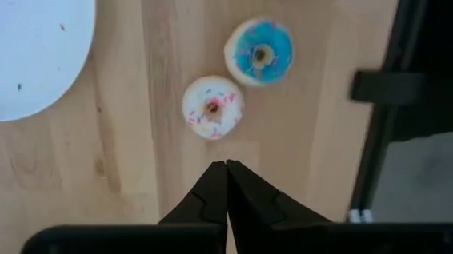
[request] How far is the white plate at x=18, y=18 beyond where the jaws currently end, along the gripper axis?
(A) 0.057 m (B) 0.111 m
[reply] B
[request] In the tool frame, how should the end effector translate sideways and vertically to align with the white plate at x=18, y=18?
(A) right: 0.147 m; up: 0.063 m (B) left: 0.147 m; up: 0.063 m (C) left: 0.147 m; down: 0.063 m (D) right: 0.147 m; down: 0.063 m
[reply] B
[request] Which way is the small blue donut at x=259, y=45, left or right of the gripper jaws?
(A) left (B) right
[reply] B
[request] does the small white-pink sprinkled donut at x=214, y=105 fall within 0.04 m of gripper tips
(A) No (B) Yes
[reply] A
